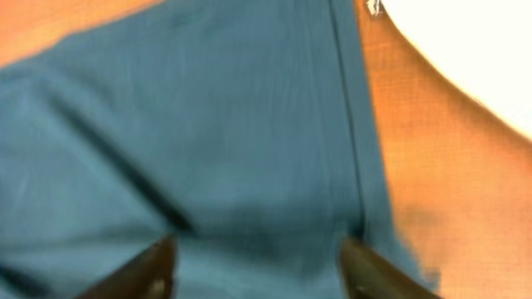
Prompt: What lateral correction lines the TCP up with the blue shirt near 207,124? Answer in centimetres.
Response: left 4.8

Prompt: How far to go forward till I'm level with the blue shirt near 207,124? Answer in centimetres. Number only.
Response: 14.4

